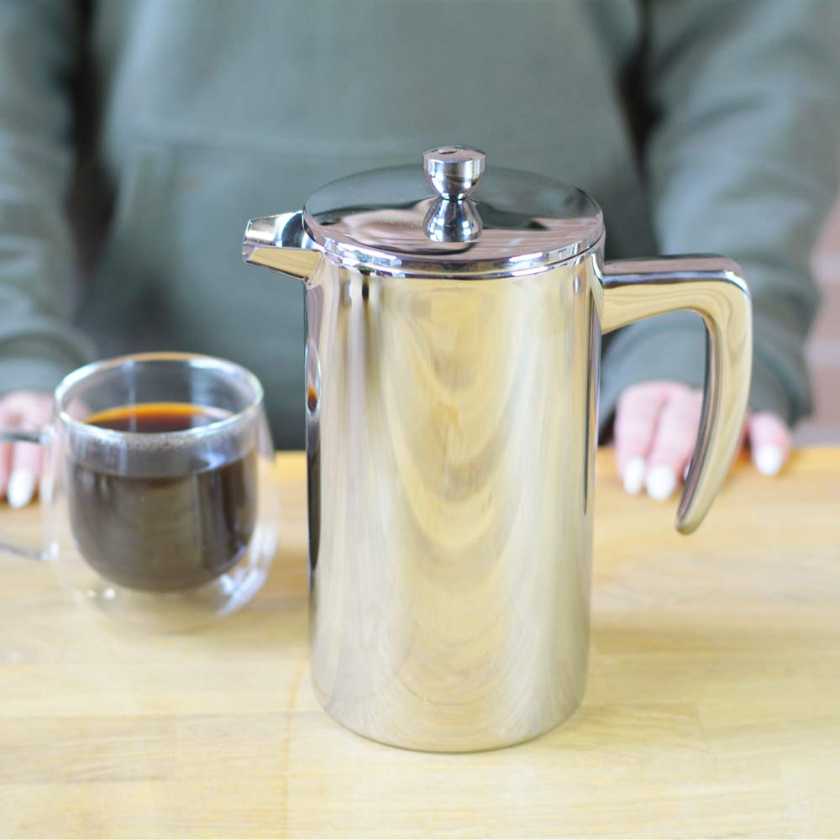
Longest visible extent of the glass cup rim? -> About 84 mm, I think.
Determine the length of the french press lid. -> It's about 100 mm long.
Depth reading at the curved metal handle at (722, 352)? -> Looks like 623 mm.
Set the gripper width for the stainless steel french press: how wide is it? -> Close to 148 mm.
